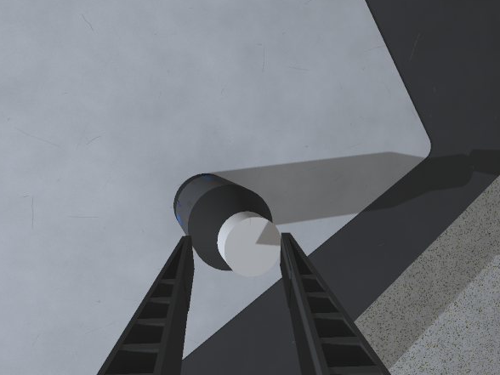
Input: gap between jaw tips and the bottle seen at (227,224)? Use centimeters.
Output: From the fingertips, the distance to the bottle seen at (227,224) comes to 3.2 centimeters.
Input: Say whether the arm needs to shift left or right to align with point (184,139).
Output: In the photo, point (184,139) is found to the left of the gripper.
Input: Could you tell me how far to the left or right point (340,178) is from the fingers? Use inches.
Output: Seen from the wrist camera, point (340,178) is offset from the fingertips by 3.8 inches to the right.
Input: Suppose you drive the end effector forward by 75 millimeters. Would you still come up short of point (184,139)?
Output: Yes
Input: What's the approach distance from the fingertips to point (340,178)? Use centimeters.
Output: The approach depth from the fingertips to point (340,178) is about 16.1 centimeters.
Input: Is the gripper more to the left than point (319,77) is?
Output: Yes
